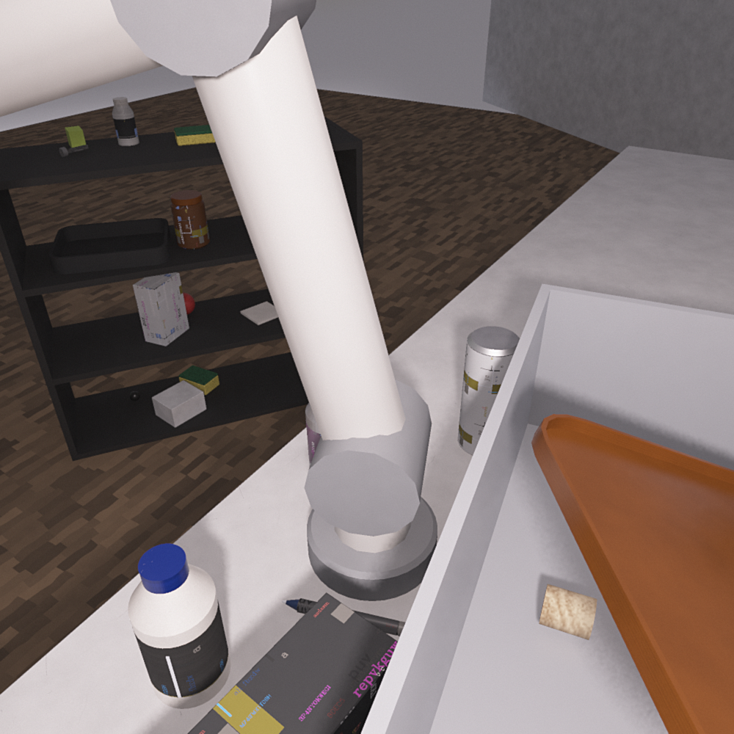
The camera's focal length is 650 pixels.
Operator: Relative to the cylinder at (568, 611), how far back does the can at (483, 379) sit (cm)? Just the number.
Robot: 13.3
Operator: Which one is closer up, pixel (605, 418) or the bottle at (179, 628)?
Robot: bottle at (179, 628)
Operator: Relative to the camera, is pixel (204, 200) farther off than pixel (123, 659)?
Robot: Yes.
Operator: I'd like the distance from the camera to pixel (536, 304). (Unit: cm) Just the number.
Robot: 60.4
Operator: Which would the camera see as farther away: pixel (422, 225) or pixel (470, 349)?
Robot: pixel (422, 225)
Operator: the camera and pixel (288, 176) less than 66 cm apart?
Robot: Yes.
